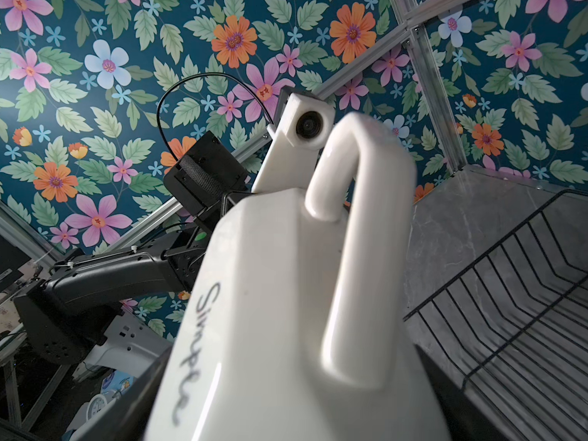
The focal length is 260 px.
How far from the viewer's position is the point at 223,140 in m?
0.65

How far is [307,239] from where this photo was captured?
83mm

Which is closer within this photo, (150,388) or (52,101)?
(150,388)

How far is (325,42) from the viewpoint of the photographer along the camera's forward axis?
61.6 centimetres

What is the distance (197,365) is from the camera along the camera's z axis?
0.203ft

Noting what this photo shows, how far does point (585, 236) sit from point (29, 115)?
1.09 meters

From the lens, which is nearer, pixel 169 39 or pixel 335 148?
pixel 335 148

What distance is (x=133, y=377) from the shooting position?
764 mm

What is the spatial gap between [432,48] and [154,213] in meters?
0.79

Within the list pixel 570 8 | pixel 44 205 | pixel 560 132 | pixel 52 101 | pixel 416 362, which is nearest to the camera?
pixel 416 362

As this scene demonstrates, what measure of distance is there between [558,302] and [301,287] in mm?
522

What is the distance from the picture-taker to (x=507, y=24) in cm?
45.4

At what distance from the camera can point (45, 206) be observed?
610 millimetres

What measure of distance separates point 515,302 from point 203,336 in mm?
534

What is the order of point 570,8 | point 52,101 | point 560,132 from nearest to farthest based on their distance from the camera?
point 570,8, point 560,132, point 52,101

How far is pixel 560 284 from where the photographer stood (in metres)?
0.41

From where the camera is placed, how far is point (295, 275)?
0.07 meters

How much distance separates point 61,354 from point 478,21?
873 mm

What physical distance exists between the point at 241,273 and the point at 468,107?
0.78 meters

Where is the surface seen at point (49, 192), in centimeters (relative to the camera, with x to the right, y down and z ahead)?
(-57.7, -6.4, 60.2)

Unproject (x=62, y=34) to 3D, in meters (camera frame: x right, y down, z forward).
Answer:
(-0.478, -0.359, 0.515)

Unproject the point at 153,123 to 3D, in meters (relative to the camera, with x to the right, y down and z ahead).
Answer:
(-0.333, -0.216, 0.602)
